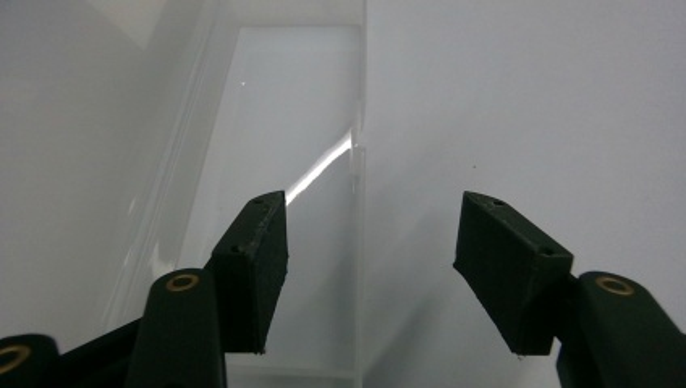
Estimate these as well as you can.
Roughly how far is the spot at pixel [214, 60] from the spot at pixel [28, 42] in the actual scene in mm? Leave out the unit.
Answer:
119
Roughly how far is the spot at pixel [230, 201] from the spot at pixel [154, 157] in the actual scene in mm? Leave out the unit.
Answer:
47
Roughly how far is the spot at pixel [164, 80] from the spot at pixel [290, 117] in the actual scene in mm? Leave out the unit.
Answer:
76
What's the depth to the spot at pixel [296, 251] in mm? Leave out the unit.
Answer:
138
